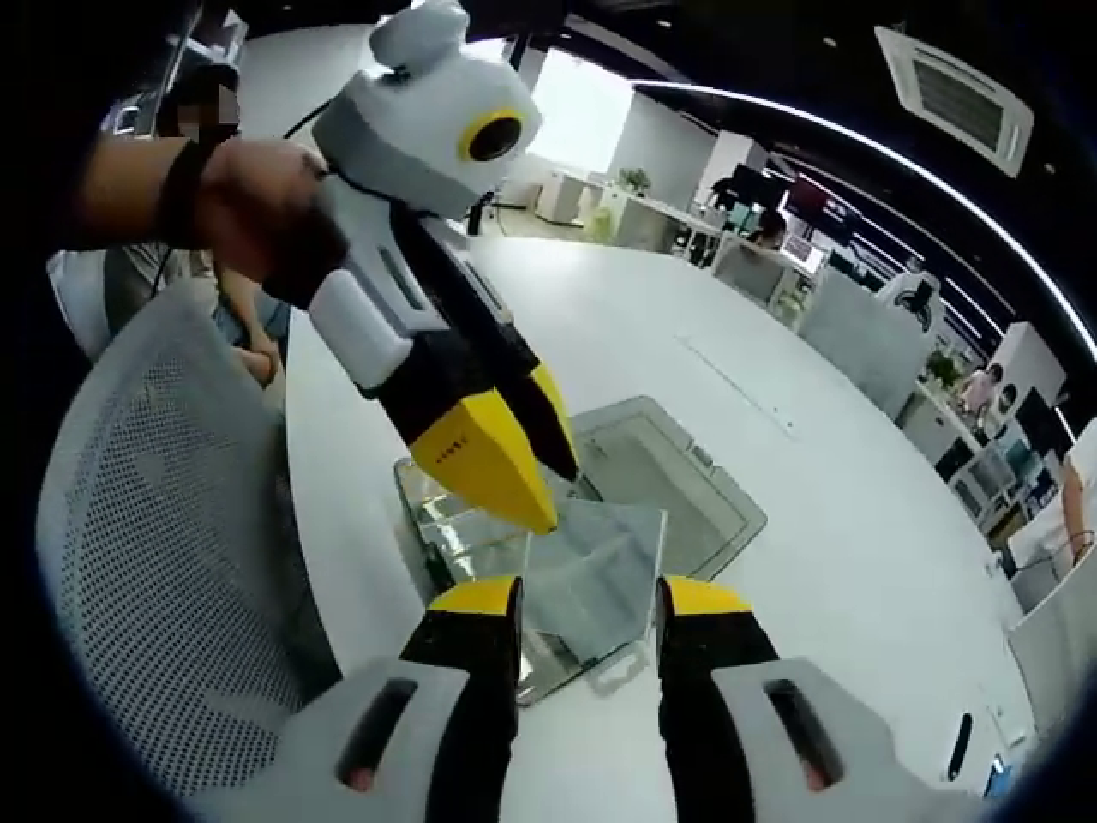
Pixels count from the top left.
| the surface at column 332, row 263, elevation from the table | 195 mm |
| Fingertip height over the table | 111 mm |
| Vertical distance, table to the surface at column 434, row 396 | 171 mm |
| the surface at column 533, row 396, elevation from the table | 146 mm |
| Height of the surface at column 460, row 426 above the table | 165 mm |
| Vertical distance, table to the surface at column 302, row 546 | 0 mm |
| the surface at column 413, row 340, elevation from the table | 181 mm |
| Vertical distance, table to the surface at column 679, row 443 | 39 mm |
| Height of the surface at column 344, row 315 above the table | 186 mm |
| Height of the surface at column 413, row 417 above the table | 165 mm |
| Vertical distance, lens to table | 228 mm |
